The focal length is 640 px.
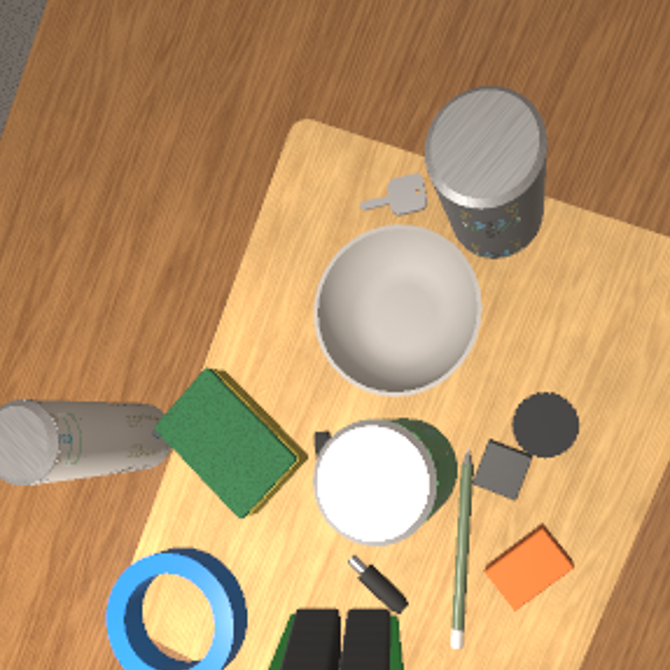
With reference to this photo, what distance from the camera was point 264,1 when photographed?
54.8 centimetres

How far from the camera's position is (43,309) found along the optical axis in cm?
57.8

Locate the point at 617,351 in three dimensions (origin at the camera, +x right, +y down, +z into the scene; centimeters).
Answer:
(19.8, 1.2, 43.1)

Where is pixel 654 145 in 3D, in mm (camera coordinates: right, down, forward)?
(222, -129, 444)

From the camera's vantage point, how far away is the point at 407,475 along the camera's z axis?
0.356 metres

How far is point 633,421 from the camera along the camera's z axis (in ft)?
1.384

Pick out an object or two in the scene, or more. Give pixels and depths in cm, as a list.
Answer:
- plug (379, 587): 44.6 cm
- pen (463, 552): 43.7 cm
- bowl (398, 311): 47.9 cm
- cube (503, 470): 41.4 cm
- can (384, 479): 36.0 cm
- cap (545, 426): 41.7 cm

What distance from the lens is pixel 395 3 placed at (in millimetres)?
515

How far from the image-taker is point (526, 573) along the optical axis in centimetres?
40.7

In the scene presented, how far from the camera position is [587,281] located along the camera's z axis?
44.4 centimetres

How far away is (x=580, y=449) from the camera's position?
1.411 ft
